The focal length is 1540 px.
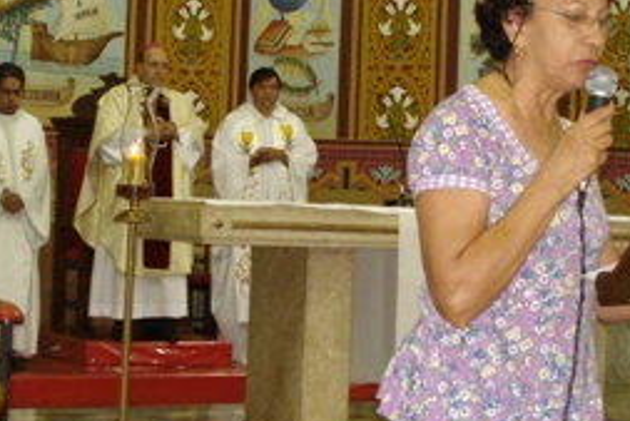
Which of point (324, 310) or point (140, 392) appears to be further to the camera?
point (140, 392)

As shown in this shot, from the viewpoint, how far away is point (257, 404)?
274 inches

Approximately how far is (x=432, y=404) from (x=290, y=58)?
9663 millimetres

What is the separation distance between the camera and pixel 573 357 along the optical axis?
248 centimetres

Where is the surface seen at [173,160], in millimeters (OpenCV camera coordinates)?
(-930, -328, 10144)

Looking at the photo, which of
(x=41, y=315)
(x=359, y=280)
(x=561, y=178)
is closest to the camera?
(x=561, y=178)

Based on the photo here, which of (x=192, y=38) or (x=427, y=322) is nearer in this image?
(x=427, y=322)

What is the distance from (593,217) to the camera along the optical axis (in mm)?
2616

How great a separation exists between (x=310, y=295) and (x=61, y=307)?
14.3 ft

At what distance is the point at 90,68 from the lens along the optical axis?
11.7m

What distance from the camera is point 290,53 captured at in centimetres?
1195

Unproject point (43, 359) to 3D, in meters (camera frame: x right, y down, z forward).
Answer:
(-1.70, 0.93, 9.84)

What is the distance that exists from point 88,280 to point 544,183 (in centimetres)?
834

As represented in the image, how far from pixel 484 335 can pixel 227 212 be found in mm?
3820

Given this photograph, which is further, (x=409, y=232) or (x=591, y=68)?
(x=409, y=232)

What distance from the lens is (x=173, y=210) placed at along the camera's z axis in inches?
256

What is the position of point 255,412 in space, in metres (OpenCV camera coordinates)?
(-0.26, 0.90, 6.97)

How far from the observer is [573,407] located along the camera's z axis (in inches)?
98.0

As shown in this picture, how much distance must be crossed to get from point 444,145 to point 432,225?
131 millimetres

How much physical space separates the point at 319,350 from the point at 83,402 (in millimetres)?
2635

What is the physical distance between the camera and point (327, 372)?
6.59 m

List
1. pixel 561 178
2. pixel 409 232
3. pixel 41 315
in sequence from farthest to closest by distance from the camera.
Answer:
pixel 41 315, pixel 409 232, pixel 561 178

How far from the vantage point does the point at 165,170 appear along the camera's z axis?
33.3ft
